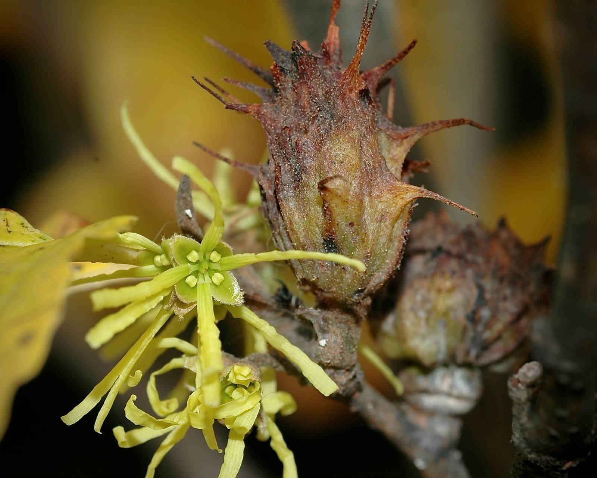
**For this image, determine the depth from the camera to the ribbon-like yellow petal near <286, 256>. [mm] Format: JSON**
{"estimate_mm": 56}

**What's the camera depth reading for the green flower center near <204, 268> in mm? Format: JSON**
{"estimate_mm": 61}

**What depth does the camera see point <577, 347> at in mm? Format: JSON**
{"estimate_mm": 50}

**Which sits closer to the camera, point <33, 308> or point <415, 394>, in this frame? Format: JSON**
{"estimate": "point <33, 308>"}

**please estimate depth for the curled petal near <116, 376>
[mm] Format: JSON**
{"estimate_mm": 59}

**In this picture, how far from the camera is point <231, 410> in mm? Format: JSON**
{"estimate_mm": 59}

